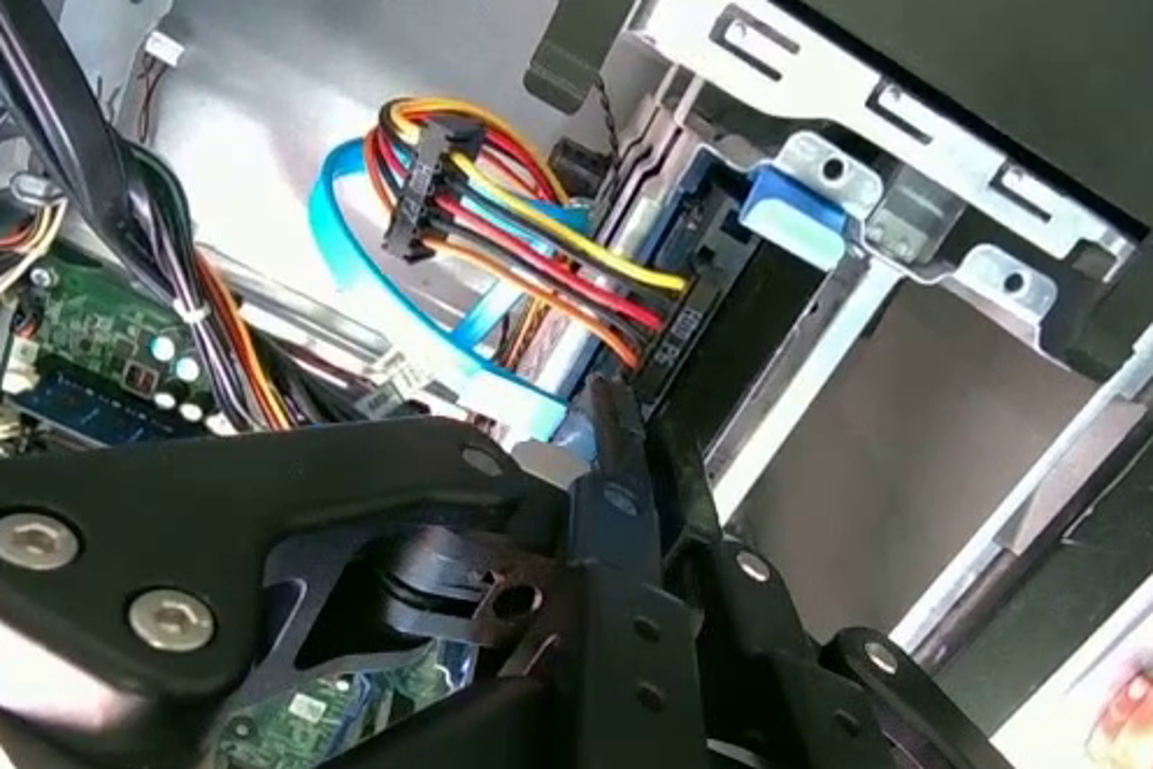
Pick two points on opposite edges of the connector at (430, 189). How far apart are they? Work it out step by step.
Real size ≈ 2.4 cm
Edge pixels: (402, 256), (460, 119)
Apparent size = √((460 - 402)² + (256 - 119)²) = 149 px
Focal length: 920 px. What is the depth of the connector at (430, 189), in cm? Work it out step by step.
Depth = focal length · real size / apparent size = 920 · 2.4 / 149 = 14.8 cm
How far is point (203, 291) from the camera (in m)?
0.240
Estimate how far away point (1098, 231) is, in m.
0.135
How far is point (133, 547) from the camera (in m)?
0.074
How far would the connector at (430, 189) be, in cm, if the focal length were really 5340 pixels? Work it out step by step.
Depth = focal length · real size / apparent size = 5340 · 2.4 / 149 = 86.0 cm
